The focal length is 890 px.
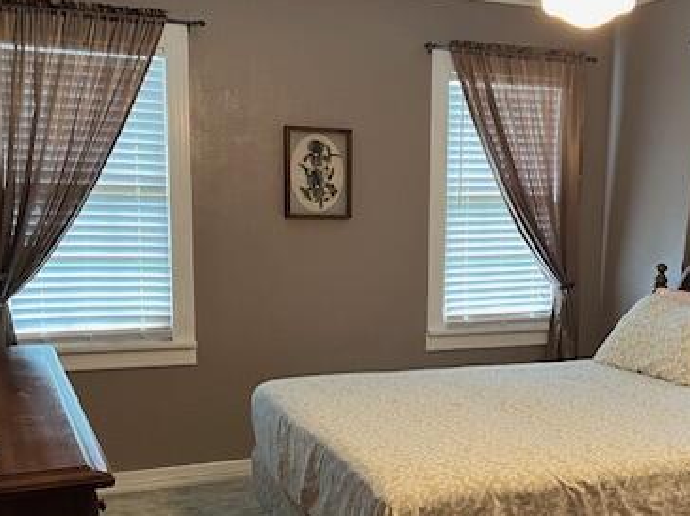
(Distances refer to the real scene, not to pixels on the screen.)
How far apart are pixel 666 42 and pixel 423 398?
2639mm

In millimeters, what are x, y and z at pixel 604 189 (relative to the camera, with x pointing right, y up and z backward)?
(1561, 415, -5276)

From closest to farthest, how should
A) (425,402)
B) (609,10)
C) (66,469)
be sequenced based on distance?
(66,469), (609,10), (425,402)

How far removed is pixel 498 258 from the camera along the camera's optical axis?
5.12 m

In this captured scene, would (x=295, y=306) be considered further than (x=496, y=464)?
Yes

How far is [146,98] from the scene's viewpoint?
443cm

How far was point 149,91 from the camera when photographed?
444cm

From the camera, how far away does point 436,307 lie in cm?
501

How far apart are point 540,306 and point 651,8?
5.85 feet

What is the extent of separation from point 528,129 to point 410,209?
2.69 ft

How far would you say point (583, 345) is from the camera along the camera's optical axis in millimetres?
5335

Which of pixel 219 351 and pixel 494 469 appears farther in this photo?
pixel 219 351

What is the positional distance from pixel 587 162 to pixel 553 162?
0.32 m

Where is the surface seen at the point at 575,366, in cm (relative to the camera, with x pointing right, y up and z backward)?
(111, -52, -416)

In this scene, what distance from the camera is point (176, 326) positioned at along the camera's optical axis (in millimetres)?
4533

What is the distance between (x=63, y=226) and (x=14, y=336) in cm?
55

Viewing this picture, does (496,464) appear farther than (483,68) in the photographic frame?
No

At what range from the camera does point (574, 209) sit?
5.07 meters

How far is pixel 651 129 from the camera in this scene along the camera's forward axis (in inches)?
194

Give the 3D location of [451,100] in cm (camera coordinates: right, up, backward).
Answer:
(59, 87, -494)

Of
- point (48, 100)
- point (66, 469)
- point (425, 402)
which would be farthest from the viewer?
point (48, 100)

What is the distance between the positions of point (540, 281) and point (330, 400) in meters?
2.20

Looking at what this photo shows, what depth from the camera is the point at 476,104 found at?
16.0 feet
